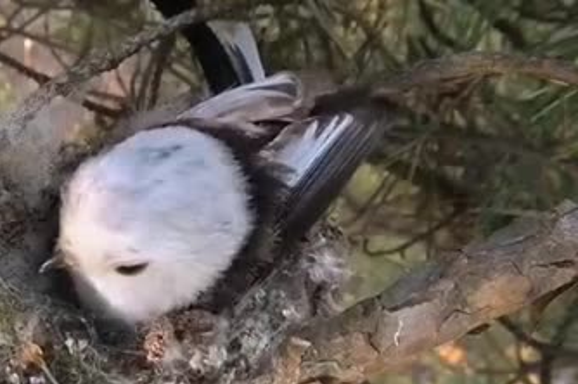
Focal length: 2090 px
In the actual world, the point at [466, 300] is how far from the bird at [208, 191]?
approx. 5.9 cm
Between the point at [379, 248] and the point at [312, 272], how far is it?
approx. 13.4 cm
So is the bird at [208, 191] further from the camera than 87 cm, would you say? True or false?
false
